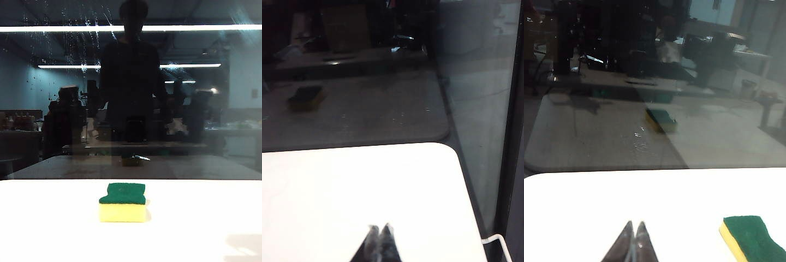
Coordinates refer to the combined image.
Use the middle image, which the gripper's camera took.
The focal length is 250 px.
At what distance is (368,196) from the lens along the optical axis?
0.368 m

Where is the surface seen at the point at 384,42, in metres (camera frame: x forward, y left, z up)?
(0.393, 0.013, 0.140)

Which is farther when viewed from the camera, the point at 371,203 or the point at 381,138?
the point at 381,138

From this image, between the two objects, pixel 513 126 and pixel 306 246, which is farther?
pixel 513 126

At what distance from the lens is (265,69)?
42.4 centimetres

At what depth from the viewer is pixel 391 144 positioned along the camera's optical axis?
1.633 ft

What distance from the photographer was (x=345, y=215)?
0.342 m

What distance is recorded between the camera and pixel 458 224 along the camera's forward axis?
30.5cm

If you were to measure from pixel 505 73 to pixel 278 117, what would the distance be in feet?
1.363

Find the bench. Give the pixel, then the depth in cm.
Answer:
(309, 185), 40.7 cm

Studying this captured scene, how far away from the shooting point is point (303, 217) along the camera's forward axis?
1.143 feet

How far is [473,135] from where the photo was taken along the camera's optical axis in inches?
18.90

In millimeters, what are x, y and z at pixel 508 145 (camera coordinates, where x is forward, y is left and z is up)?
(473, -224, -29)

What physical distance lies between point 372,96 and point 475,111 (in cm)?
19.1

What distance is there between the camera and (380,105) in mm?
452

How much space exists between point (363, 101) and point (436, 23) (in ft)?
0.585

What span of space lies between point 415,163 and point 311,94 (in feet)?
0.719
